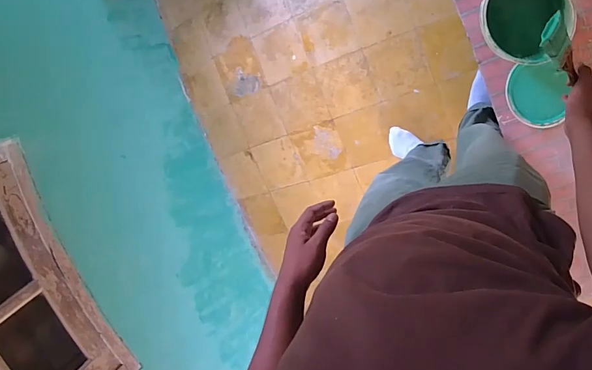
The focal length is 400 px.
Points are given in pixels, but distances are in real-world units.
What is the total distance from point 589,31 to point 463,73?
21.47 inches

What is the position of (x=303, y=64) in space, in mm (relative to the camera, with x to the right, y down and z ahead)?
(21, -443, 1435)

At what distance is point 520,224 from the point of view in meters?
0.43

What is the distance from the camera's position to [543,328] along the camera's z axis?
20.8 cm

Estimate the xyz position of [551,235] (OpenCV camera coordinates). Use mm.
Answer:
(318, 76, 435)

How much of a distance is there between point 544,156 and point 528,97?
6.81 inches

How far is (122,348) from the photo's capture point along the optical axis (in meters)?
1.13

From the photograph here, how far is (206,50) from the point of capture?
1590mm

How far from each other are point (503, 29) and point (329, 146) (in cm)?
84.0

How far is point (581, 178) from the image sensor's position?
1.410 ft

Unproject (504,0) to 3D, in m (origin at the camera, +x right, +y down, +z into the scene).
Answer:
(0.469, -0.420, 0.755)

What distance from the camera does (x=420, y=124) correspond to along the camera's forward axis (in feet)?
4.42

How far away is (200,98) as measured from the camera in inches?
66.72

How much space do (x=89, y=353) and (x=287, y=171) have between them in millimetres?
1048

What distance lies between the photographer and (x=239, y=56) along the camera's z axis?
5.086 ft

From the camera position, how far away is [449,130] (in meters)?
1.31
